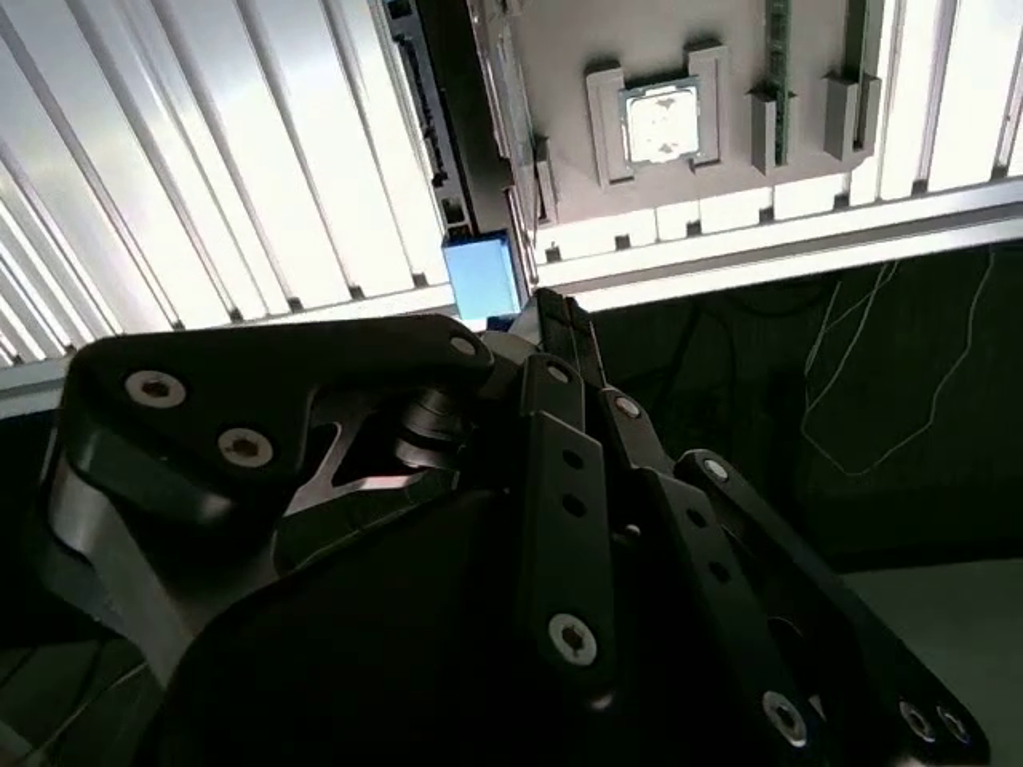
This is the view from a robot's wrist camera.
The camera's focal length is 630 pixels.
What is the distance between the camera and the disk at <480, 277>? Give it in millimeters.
Approx. 197 millimeters.

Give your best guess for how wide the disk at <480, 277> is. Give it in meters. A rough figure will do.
Approx. 0.02 meters.

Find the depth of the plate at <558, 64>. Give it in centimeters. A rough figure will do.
Approx. 30 centimeters.

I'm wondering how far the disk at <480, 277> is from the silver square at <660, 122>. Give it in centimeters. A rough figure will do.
Approx. 16 centimeters.

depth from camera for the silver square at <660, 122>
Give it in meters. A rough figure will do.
Approx. 0.30 meters.

